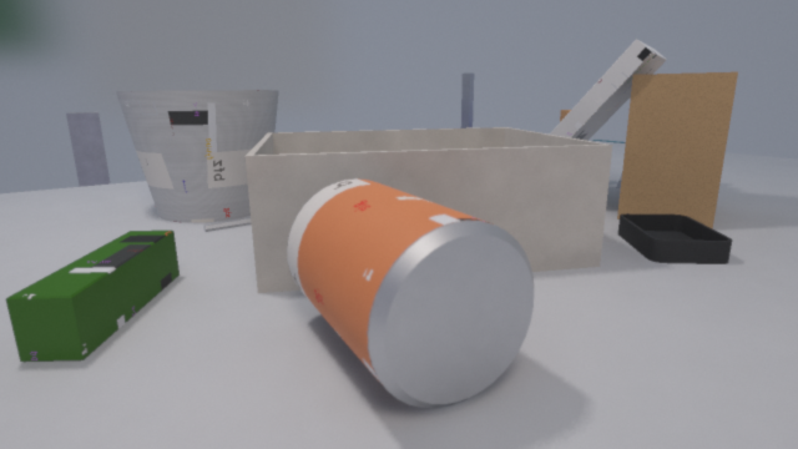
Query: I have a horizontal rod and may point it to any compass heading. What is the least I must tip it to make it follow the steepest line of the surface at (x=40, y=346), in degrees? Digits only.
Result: 90
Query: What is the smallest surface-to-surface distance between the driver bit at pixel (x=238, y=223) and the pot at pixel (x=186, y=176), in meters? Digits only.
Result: 0.025
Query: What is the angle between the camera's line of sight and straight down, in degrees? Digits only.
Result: 75
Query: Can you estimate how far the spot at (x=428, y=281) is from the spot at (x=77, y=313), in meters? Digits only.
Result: 0.166
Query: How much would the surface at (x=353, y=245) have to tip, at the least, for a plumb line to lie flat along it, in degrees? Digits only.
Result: 40
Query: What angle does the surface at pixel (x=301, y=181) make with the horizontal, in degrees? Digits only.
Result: 90
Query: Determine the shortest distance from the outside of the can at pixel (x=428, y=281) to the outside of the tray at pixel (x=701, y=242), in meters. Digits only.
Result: 0.180
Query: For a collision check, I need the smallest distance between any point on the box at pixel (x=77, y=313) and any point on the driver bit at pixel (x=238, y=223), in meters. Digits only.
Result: 0.108
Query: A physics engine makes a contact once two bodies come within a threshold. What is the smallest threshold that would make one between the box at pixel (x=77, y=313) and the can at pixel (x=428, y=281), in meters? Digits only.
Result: 0.089
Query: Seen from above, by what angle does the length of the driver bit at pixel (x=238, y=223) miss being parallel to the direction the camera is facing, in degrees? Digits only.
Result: 55
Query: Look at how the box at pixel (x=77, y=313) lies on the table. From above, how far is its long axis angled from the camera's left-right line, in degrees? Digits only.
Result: 88
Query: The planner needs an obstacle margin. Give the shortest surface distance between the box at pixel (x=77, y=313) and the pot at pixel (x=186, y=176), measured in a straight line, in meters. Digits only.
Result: 0.135
